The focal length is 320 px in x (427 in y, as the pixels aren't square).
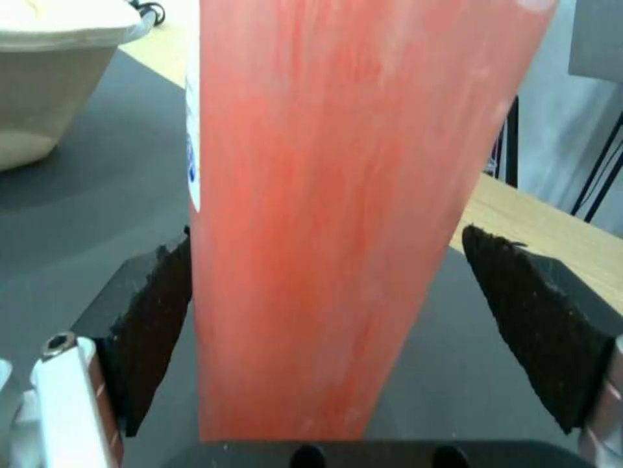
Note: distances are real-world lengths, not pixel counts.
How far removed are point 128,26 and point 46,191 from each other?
92 millimetres

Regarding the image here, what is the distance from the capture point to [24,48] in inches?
5.26

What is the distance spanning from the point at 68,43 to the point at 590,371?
21.8cm

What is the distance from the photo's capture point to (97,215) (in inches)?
7.48

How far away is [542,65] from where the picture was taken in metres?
1.91

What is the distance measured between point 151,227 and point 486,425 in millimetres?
204

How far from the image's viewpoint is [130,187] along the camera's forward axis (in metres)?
0.22

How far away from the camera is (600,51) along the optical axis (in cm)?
117.1

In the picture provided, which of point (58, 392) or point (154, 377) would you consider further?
point (154, 377)

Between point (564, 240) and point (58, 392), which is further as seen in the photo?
point (564, 240)

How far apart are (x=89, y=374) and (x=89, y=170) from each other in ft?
0.64

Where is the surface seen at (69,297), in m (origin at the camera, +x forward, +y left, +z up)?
(0.147, 0.115, -0.023)

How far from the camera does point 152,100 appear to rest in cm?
33.0

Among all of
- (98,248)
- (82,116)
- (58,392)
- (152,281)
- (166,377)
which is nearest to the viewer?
(58,392)

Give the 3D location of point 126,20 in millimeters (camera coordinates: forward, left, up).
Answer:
(193, 114, 98)

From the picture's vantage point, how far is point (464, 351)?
7.34 inches

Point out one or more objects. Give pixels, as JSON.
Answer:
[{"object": "cup", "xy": [337, 215]}]

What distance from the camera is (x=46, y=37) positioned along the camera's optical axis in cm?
13.9
